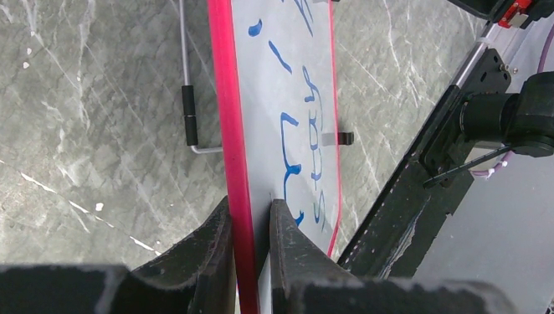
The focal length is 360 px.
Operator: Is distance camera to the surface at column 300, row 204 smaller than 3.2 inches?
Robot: No
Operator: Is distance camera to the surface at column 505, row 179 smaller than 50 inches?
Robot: Yes
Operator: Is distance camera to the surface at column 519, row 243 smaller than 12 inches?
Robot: No
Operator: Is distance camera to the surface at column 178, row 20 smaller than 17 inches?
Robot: Yes
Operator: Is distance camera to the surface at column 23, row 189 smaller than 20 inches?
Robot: Yes
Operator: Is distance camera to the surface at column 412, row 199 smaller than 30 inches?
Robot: Yes
